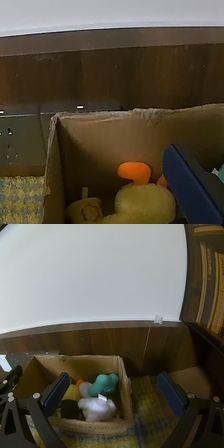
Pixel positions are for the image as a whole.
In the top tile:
Input: Relative to the camera, is the point at (19,158) farther off than the dark wood wall panel at pixel (103,72)?
Output: yep
Input: Which would the camera see as farther away: the point at (2,148) or the point at (7,82)?
Output: point at (2,148)
Input: Tell me the distance between the point at (20,127) and the dark wood wall panel at pixel (103,72). [cm] Number only.
Output: 10.5
Input: Report the point-to-point distance between the yellow plush duck at pixel (140,222) and the point at (7,82). [cm] Number only.
Output: 19.2
Input: Is the point at (39,167) nearer to the point the photo was taken from than the yellow plush duck at pixel (140,222)?
Output: nope
